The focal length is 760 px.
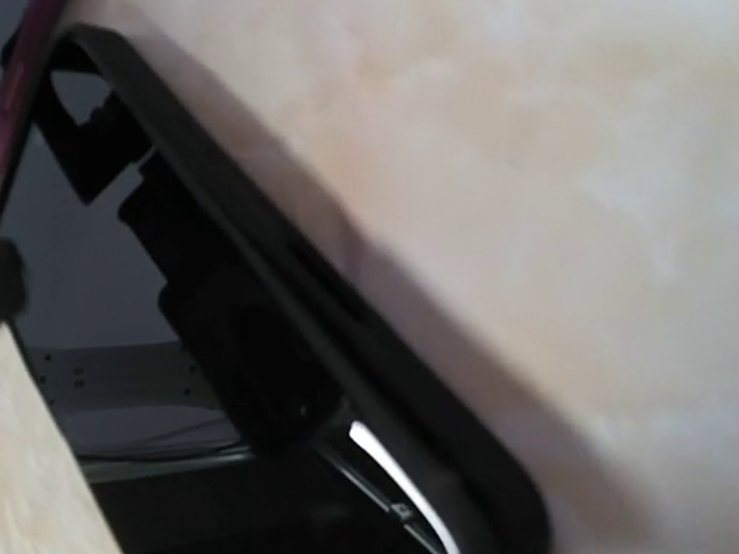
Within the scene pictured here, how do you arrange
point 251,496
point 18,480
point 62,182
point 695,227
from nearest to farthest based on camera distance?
point 695,227 → point 251,496 → point 62,182 → point 18,480

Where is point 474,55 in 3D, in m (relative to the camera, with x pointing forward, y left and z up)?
(0.107, -0.015, 0.032)

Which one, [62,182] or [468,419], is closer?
[468,419]

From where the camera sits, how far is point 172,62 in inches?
5.98

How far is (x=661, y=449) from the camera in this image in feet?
0.302

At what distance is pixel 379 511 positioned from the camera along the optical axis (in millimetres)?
100

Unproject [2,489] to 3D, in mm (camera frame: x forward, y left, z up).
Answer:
(213, 113, -66)

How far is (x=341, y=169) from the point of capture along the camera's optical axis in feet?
0.406

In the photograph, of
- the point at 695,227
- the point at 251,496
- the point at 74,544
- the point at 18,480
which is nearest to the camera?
the point at 695,227

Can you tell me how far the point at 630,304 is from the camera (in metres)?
0.094

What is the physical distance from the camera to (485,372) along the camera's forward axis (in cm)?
10.8

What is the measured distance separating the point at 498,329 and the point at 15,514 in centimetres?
17.3

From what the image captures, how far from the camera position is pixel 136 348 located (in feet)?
0.459

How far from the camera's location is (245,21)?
0.451ft

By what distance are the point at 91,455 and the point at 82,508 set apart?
1.45 inches

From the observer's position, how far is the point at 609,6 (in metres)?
0.094

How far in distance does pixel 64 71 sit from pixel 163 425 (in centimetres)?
8.3

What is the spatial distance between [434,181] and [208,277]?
0.041m

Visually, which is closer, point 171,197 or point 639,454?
point 639,454

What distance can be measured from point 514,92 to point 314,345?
46 mm

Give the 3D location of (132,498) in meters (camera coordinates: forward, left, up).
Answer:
(0.145, 0.048, -0.045)
